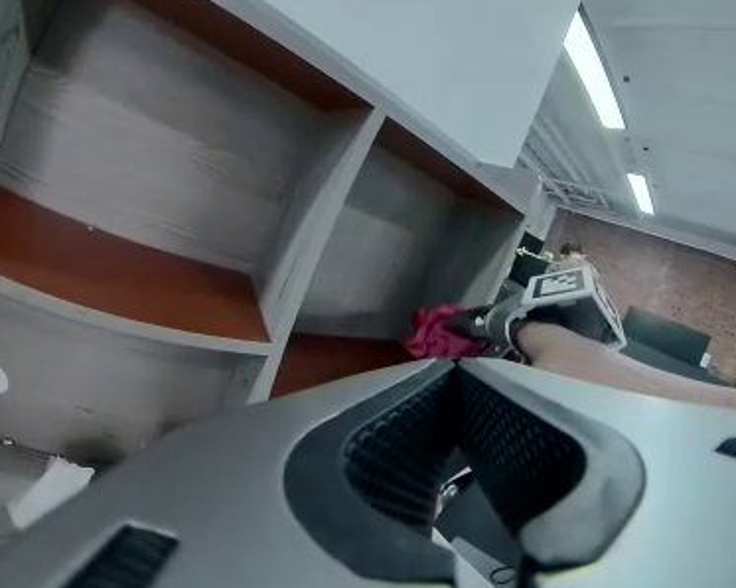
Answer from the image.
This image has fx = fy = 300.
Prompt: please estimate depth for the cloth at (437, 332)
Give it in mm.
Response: 372

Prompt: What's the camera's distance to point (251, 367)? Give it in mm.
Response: 293

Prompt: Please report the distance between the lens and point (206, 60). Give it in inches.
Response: 9.1

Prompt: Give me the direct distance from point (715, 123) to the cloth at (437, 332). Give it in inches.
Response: 119.1

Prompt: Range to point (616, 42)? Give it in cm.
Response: 105.2

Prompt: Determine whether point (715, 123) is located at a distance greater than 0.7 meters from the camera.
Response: yes

